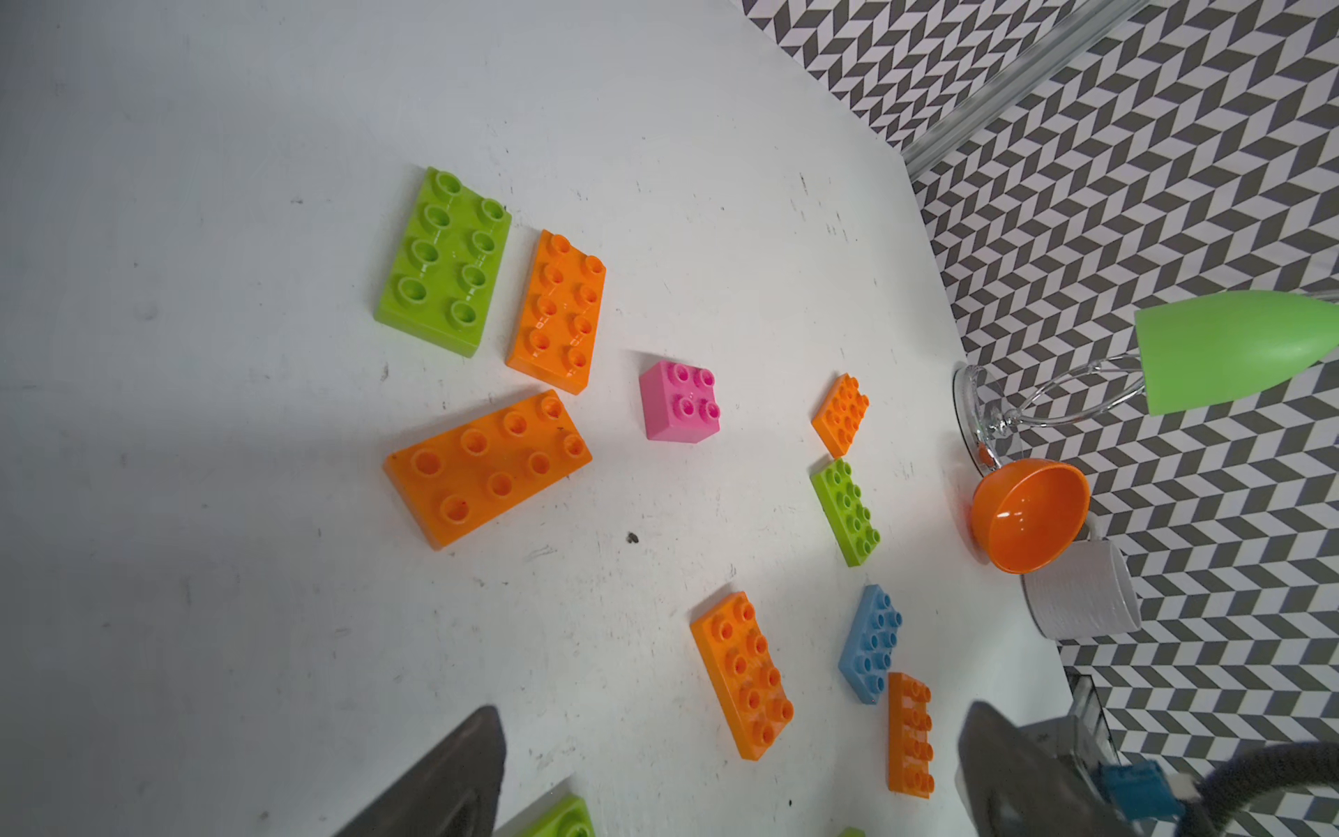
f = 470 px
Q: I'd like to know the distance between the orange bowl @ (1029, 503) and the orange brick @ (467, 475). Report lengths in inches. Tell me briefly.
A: Around 19.7in, point to point.
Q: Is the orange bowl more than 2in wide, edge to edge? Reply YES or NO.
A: YES
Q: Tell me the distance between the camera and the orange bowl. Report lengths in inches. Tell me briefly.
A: Estimated at 18.2in.
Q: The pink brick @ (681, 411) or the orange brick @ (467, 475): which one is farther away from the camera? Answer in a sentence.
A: The pink brick is the farther one.
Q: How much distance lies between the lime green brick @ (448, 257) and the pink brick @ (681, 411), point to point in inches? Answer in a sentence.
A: I'd say 4.2in.
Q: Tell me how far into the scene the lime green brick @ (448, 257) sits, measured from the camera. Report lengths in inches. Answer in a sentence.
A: I'd estimate 6.9in.
